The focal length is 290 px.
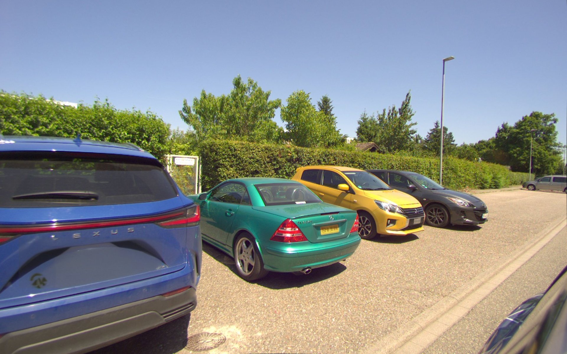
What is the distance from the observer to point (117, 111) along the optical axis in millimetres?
7685

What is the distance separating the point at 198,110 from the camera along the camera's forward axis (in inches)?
453

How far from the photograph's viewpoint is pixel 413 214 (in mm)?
6061

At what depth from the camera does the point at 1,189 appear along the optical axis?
1676 mm

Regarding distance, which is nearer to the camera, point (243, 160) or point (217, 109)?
point (243, 160)

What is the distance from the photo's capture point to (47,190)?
78.4 inches

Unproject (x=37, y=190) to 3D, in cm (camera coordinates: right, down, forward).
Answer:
(-144, 10, 174)

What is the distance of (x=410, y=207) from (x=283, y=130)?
8.64m

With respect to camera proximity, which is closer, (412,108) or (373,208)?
(373,208)

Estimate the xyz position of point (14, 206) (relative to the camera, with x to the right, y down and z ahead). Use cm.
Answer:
(-143, 17, 158)

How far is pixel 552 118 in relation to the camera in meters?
60.4

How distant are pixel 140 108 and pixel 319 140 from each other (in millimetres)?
9423

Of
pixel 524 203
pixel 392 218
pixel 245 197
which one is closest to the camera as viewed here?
pixel 245 197

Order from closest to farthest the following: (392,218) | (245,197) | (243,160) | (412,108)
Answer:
(245,197)
(392,218)
(243,160)
(412,108)

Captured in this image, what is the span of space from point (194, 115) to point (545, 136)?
249 feet

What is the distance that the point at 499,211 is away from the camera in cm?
1179

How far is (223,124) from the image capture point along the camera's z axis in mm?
11868

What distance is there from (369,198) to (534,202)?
52.0 ft

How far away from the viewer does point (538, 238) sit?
23.7 ft

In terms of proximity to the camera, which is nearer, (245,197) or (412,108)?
(245,197)

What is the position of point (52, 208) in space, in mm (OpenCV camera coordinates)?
(-1269, 188, 1637)

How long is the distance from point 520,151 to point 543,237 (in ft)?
224

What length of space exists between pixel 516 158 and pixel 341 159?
6685 cm
